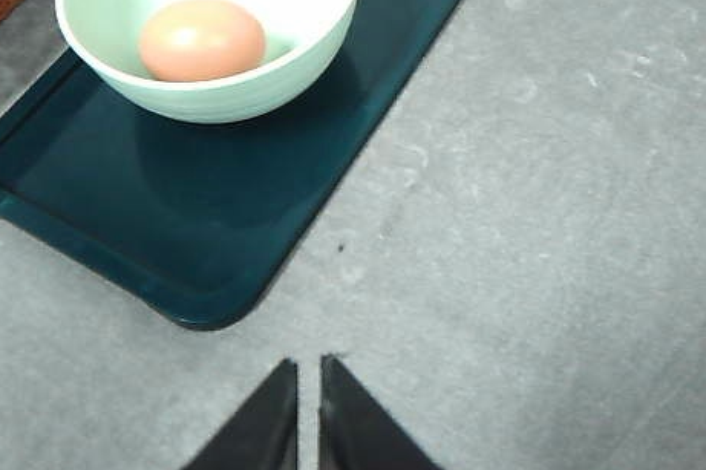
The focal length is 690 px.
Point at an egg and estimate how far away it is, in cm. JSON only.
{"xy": [196, 39], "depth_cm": 29.7}
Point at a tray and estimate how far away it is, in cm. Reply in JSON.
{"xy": [187, 215], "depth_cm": 30.7}
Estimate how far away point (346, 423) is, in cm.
9.8
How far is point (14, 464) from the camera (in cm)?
26.6
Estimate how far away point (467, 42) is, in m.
0.345
